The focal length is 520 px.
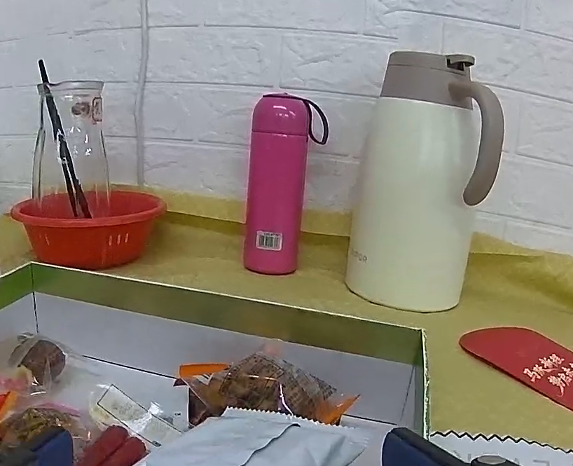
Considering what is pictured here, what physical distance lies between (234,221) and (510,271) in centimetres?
34.5

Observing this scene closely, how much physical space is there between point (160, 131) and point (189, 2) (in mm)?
175

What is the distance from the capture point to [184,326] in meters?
0.33

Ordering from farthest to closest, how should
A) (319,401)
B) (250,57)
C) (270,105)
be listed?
(250,57) → (270,105) → (319,401)

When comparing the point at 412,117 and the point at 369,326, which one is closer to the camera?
the point at 369,326

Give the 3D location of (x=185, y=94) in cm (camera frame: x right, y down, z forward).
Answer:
(-12.5, -17.9, 64.7)

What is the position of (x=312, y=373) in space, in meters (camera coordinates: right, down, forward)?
(0.017, 0.085, 0.313)

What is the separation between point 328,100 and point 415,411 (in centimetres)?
44.1

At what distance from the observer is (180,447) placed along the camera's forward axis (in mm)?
188

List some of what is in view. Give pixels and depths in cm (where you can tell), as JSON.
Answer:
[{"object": "pink bottle", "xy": [276, 183], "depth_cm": 57.1}, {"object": "red envelope", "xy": [572, 386], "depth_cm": 37.6}, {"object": "orange bowl", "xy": [88, 225], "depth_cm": 50.9}, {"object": "green box", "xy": [229, 306], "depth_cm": 31.9}, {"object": "cream thermos jug", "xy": [422, 183], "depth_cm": 49.7}, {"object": "glass carafe", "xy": [69, 141]}]

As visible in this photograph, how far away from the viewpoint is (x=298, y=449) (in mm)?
191

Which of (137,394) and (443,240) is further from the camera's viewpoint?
(443,240)

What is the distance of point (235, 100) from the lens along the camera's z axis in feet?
2.09

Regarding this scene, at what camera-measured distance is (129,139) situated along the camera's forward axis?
67.5cm

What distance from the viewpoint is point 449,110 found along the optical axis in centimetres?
48.5

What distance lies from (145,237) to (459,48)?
1.412 feet

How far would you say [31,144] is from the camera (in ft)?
2.31

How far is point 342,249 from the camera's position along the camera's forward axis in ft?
2.09
